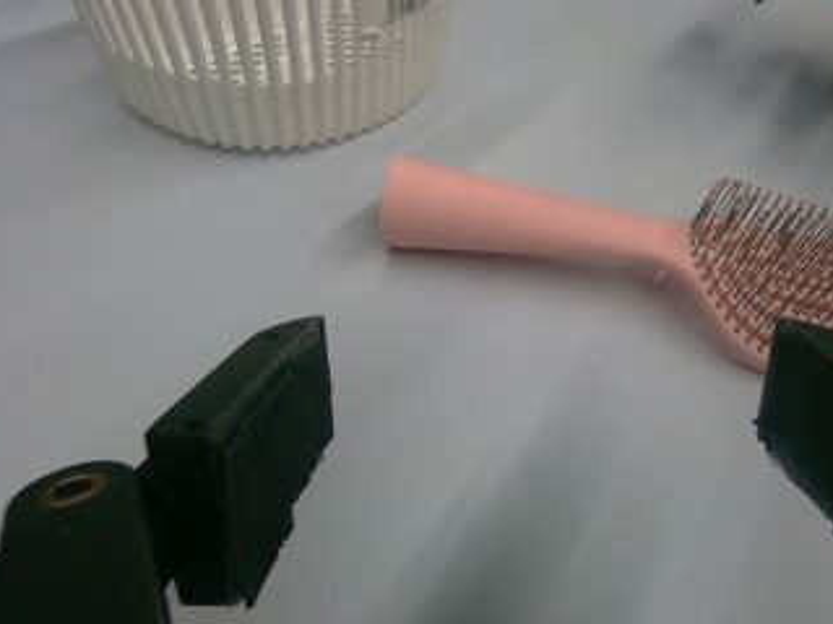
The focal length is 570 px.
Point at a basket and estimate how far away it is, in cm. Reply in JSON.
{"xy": [264, 66], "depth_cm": 19.4}
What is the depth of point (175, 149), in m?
0.218
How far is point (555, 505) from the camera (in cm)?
15.4
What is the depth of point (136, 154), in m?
0.213
